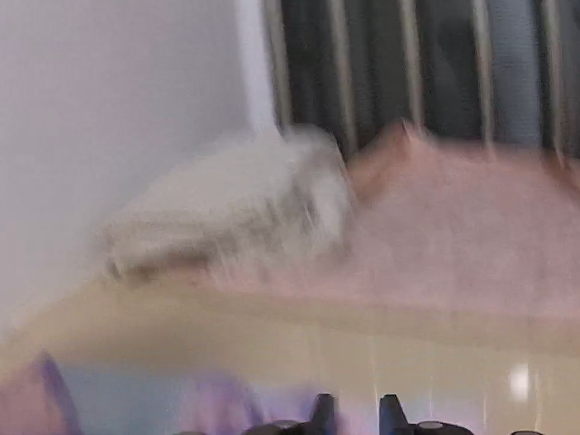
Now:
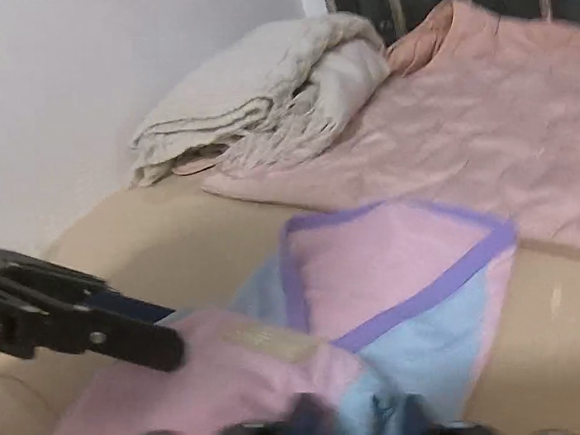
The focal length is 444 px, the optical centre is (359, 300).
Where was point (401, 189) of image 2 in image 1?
[415, 286]
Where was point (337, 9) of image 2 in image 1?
[293, 121]
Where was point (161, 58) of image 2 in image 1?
[131, 153]
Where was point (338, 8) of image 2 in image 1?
[295, 121]
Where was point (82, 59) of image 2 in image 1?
[61, 136]
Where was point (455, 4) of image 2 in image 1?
[406, 125]
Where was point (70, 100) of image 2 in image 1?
[45, 178]
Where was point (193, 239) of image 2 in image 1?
[207, 330]
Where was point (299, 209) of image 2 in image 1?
[317, 305]
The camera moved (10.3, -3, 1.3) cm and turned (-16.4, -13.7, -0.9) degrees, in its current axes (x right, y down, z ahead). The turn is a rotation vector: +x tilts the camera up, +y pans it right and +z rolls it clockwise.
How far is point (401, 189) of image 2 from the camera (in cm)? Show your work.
In image 1: (415, 286)
Lens distortion: small
Corrected for the turn = (415, 286) rotated by (16.4, 13.7, 0.9) degrees = (537, 150)
Shift in x = 537 - 401 = 136 px
Pixels from centre = 537 - 359 = 178 px
Depth = (focal length * move right - pixels from centre * move ahead) / shift = (444 * 10.3 - 178 * 1.3) / 136 = (4573.2 - 231.4) / 136 = 4341.8 / 136 = 31.9 cm
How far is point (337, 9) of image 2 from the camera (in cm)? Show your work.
In image 1: (293, 121)
Lens distortion: too large to triangulate
Estimated depth ~ 72.6 cm
